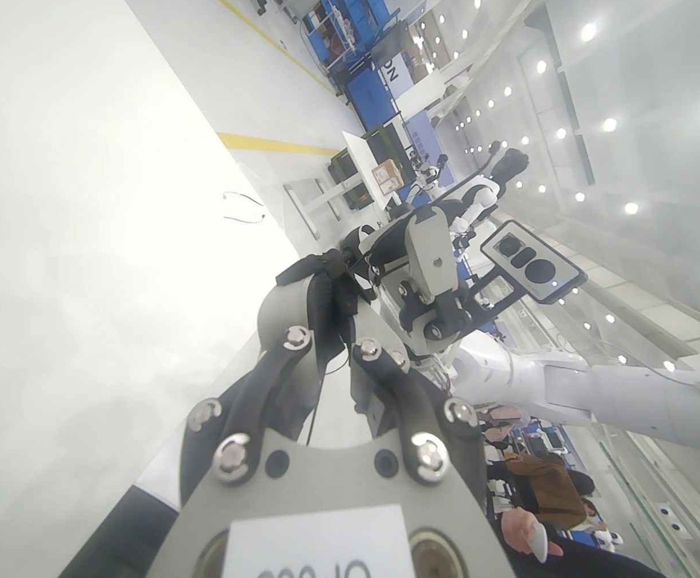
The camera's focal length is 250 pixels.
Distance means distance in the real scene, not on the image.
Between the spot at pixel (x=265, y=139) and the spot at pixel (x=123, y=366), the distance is 229 cm.
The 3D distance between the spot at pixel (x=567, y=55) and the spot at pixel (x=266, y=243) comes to 643 cm.
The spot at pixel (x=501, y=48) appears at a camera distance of 529 cm.
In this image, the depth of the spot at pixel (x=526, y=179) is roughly 596 cm.
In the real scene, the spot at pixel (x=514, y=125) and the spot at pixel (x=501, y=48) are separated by 152 cm, point to point.
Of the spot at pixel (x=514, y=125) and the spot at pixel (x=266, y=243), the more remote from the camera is the spot at pixel (x=514, y=125).
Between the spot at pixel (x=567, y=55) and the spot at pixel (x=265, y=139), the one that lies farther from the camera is the spot at pixel (x=567, y=55).
